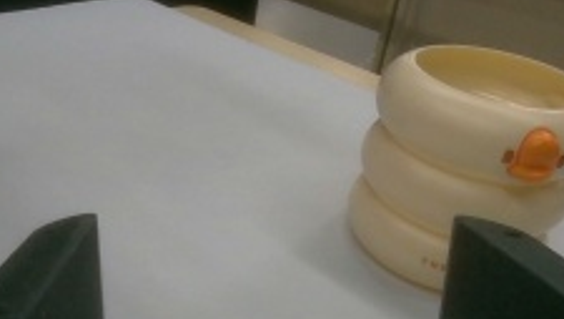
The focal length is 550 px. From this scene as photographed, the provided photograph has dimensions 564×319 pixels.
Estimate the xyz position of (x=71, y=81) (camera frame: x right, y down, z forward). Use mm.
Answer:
(-173, -63, 436)

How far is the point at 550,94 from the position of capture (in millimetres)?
290

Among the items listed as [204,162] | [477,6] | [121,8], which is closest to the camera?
[204,162]

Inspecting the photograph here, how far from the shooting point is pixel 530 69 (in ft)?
0.972

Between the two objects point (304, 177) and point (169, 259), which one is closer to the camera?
point (169, 259)

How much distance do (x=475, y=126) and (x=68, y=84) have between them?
1.062 feet

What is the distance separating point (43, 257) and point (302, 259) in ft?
0.714

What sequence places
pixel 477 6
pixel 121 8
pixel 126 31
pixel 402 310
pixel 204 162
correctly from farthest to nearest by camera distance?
pixel 477 6 > pixel 121 8 > pixel 126 31 > pixel 204 162 > pixel 402 310

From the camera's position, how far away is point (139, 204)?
1.002 feet

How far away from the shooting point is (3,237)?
0.860 feet

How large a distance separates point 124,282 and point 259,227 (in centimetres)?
8.6

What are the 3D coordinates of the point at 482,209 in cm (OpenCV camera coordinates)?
(8.6, 2.2, 24.6)

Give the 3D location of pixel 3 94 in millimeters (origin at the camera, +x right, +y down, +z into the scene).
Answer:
(-213, -50, 401)

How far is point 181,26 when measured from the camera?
603 millimetres

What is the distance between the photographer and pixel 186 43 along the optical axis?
1.824 feet

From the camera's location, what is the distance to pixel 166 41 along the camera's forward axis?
0.552 meters

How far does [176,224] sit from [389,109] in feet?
0.413

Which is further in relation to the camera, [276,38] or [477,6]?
[477,6]

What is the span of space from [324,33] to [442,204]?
1.825 metres

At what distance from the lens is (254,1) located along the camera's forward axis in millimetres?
1430

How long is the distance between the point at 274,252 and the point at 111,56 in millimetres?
296

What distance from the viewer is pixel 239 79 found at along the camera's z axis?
491 mm
